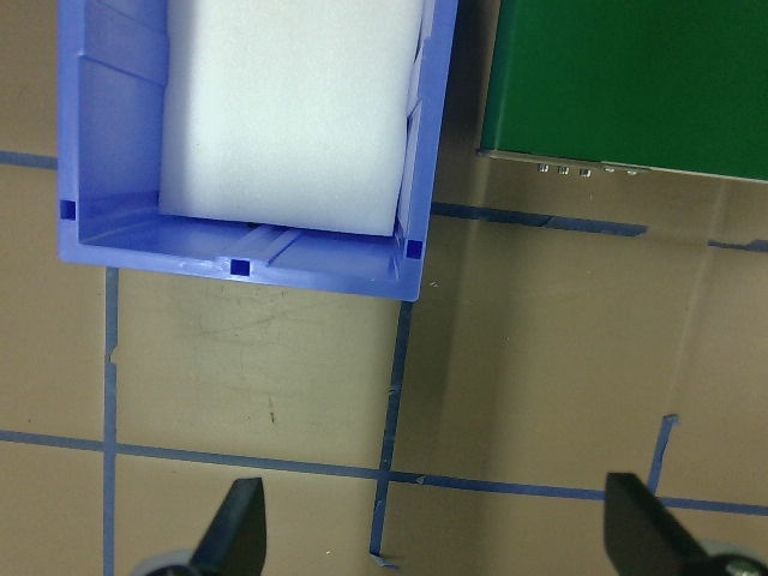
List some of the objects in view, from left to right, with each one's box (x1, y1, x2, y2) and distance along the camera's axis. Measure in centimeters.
1. blue plastic bin: [59, 0, 457, 300]; 31.2 cm
2. white foam sheet: [160, 0, 422, 235]; 38.6 cm

